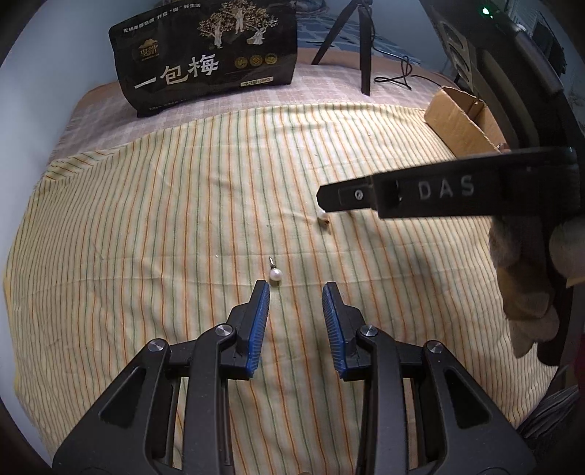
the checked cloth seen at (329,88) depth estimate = 28.3 cm
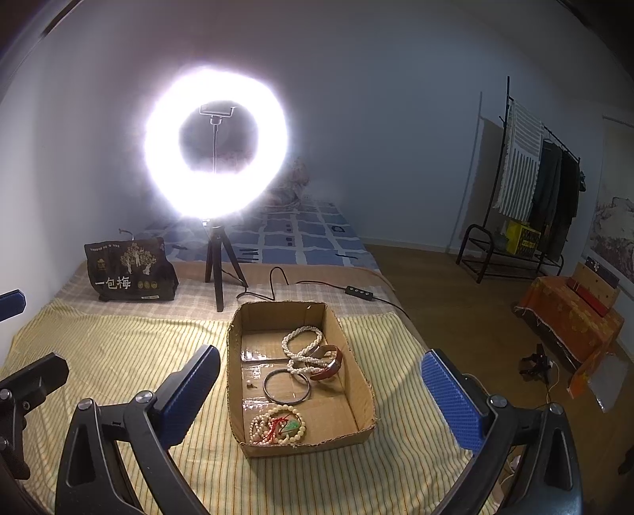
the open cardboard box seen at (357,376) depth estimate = 32.2 cm
